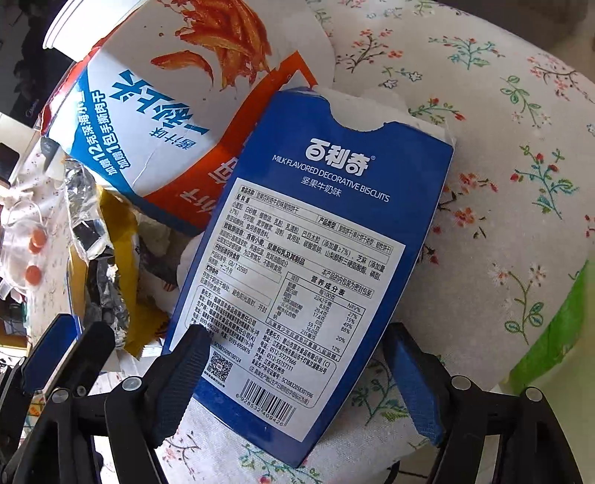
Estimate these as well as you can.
Q: What's the spatial distance between point (192, 410) and point (387, 462) in cm?
A: Estimated: 13.0 cm.
Q: From where this photo was taken, how far away is point (421, 125) in cm?
A: Point (421, 125) sits about 10.3 cm away.
Q: Give an estimate of the distance between point (434, 414) and point (124, 64). In cm, please.
A: I get 15.0 cm.
Q: How far are point (203, 291) and point (431, 64) from each other in cm?
A: Looks like 20.5 cm.
Q: Estimate the camera's range to point (203, 291). In cm, please.
A: Close to 12.0 cm.
Q: How far from the camera would you say point (124, 64) is in cm?
A: The depth is 6.1 cm.
